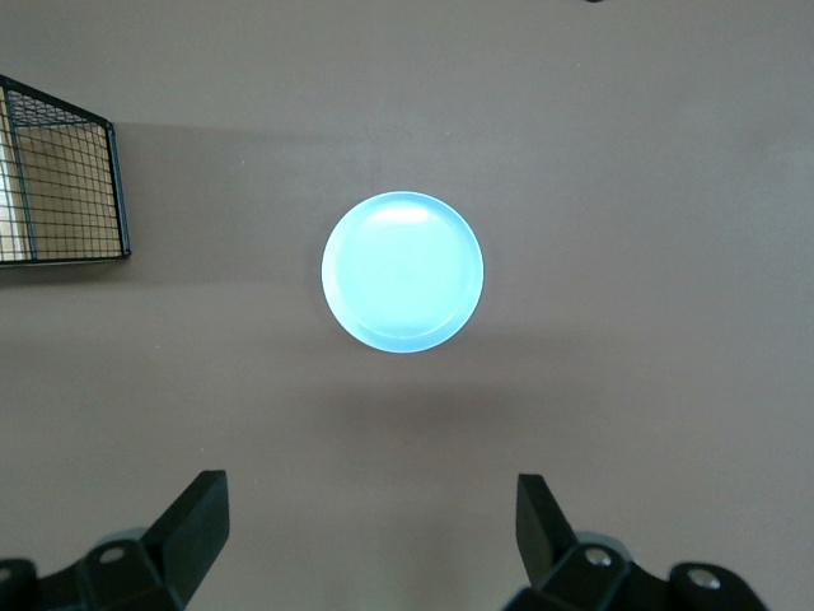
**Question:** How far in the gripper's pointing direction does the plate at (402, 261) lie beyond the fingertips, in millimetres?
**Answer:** 421

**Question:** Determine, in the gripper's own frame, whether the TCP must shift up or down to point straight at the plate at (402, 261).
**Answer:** up

